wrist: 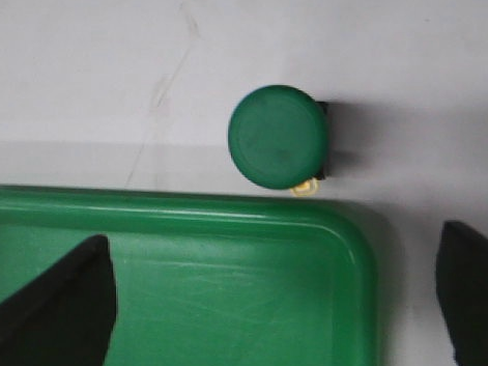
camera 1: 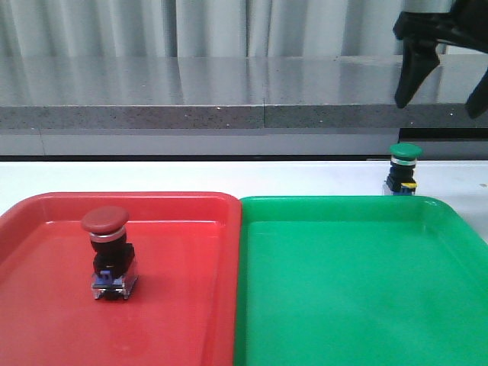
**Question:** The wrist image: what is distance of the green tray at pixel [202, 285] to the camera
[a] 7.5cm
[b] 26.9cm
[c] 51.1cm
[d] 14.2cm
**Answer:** [b] 26.9cm

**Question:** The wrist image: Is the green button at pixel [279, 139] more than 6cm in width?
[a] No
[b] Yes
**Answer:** [a] No

